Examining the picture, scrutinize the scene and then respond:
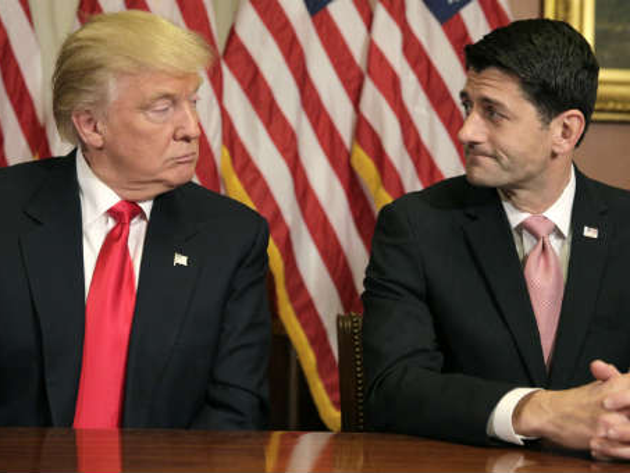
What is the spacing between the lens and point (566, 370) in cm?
230

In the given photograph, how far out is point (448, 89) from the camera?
3538 mm

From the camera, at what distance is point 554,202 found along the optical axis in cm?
249

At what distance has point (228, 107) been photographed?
3.44m

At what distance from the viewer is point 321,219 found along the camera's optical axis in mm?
3477

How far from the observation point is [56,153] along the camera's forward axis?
332 cm

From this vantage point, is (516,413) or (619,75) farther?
(619,75)

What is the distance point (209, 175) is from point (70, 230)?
3.50ft

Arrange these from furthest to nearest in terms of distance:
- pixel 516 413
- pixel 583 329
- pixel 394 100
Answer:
pixel 394 100 > pixel 583 329 > pixel 516 413

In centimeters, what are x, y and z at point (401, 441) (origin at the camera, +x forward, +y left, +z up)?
(181, -17, -39)

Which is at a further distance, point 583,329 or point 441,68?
point 441,68

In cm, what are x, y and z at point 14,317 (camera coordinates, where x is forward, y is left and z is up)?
(231, 74, -20)

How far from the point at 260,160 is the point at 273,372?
3.10 ft

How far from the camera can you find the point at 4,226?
7.78ft

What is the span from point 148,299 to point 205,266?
177 mm

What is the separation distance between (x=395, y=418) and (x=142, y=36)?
3.77 ft

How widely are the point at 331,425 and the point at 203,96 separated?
1279 mm

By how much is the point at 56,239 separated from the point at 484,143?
1113 mm

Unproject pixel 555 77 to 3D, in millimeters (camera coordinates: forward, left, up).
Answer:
(2391, -608, 402)

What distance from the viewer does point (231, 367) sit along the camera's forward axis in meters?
2.42

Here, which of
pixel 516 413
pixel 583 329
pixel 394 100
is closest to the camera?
pixel 516 413

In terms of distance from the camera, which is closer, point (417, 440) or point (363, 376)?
point (417, 440)

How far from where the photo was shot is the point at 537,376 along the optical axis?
2284 mm
